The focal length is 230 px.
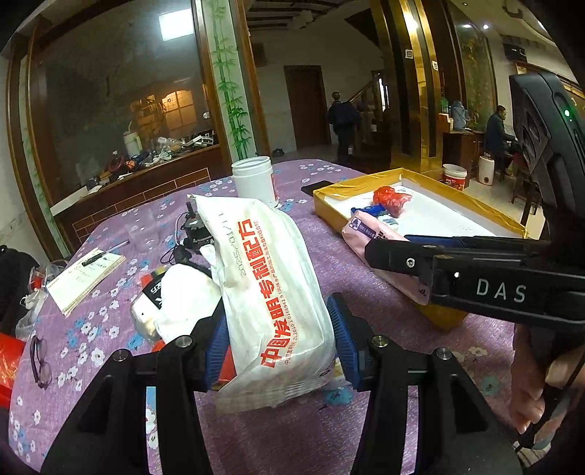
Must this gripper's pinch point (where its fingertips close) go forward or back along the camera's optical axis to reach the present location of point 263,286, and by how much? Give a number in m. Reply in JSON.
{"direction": "back", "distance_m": 0.030}

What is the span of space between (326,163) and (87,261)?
779 mm

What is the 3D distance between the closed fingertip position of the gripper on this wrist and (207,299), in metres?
0.114

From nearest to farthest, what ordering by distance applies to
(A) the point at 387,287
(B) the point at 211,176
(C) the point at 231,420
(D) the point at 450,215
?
(C) the point at 231,420
(A) the point at 387,287
(D) the point at 450,215
(B) the point at 211,176

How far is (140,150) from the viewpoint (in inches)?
44.25

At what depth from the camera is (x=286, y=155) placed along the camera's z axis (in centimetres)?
447.6

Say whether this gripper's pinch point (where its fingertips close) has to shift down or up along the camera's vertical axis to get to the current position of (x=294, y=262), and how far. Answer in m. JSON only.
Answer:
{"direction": "up", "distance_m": 0.024}

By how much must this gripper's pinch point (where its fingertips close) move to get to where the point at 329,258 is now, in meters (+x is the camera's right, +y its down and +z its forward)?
(0.065, -0.010, 0.159)

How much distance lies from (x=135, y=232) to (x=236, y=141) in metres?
1.052

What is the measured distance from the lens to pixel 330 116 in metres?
2.855

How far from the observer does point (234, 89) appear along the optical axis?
3.855 feet

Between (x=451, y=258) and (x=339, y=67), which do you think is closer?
(x=451, y=258)

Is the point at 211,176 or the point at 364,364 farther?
the point at 211,176

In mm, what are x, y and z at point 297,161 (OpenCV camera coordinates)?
(61, -291, 807)

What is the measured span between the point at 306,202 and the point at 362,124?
135.67 inches

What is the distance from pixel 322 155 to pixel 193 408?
174.61 inches

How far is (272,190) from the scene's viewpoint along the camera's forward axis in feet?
1.510

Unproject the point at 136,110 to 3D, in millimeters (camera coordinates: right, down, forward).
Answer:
(-885, -793, 1011)

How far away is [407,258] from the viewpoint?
0.105 meters

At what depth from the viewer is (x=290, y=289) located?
98mm

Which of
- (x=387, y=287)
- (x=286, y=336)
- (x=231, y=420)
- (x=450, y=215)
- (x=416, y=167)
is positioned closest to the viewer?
(x=286, y=336)

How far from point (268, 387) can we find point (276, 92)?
507.4 cm

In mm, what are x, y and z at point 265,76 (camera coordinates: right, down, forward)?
(-318, -3381, 3771)

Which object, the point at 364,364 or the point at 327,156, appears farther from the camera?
the point at 327,156

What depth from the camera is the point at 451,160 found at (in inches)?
77.17

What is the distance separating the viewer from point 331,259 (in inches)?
11.34

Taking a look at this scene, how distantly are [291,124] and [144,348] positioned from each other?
505.4 cm
